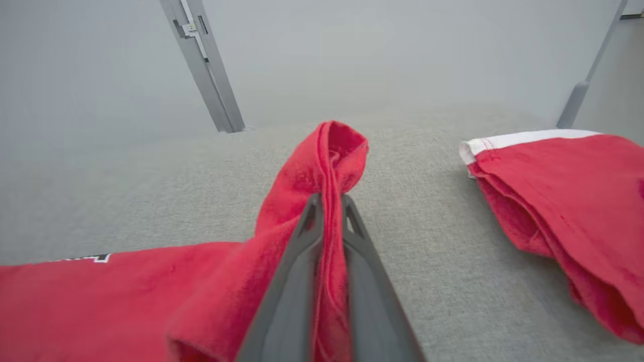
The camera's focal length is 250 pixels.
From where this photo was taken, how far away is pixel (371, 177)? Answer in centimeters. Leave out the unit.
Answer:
24.2
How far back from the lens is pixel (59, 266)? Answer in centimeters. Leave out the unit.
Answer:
18.0
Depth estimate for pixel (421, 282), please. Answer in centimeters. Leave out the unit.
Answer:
15.7
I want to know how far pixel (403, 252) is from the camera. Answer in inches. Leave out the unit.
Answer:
6.9
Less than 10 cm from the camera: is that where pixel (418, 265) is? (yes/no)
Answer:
No
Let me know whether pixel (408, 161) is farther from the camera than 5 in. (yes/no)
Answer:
Yes
